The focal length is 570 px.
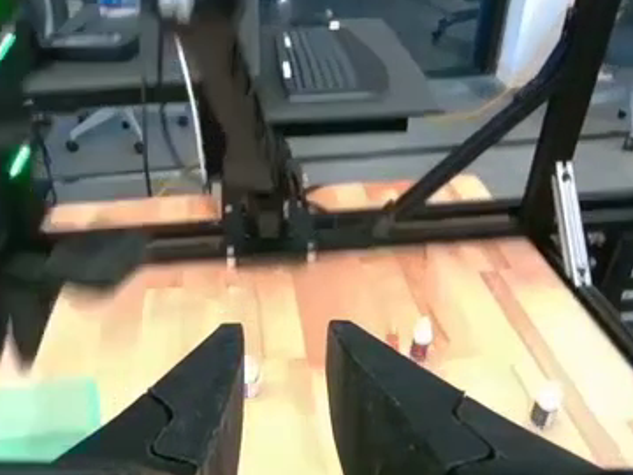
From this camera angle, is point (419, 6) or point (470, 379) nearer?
point (470, 379)

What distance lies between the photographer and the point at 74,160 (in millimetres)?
2818

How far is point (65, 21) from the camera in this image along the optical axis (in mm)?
1194

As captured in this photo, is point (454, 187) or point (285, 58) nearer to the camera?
point (454, 187)

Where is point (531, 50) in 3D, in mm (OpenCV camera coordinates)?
(1253, -1107, 3577)

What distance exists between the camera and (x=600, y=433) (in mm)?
561

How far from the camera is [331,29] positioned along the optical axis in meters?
1.410

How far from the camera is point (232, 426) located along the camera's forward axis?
0.263 feet

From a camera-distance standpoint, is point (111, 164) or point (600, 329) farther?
point (111, 164)

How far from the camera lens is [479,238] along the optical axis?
0.824 m

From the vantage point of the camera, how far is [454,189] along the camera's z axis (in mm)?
929

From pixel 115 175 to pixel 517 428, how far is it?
283.1cm

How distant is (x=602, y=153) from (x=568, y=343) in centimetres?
248.6

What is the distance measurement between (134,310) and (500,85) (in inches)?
138.85

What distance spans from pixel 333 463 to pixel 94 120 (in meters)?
3.041

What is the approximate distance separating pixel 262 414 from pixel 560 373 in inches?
12.13

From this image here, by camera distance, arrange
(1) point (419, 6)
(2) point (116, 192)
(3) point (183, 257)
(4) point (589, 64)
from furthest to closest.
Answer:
1. (1) point (419, 6)
2. (2) point (116, 192)
3. (3) point (183, 257)
4. (4) point (589, 64)

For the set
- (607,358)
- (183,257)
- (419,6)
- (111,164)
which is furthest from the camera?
(419,6)

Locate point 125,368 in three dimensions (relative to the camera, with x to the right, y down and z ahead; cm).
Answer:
(-20.9, 14.3, 59.8)

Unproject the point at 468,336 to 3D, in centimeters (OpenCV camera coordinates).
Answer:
(16.5, 11.0, 66.1)

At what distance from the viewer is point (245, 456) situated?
518mm

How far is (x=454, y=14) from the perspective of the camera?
379.1cm

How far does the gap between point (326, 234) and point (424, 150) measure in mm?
2228
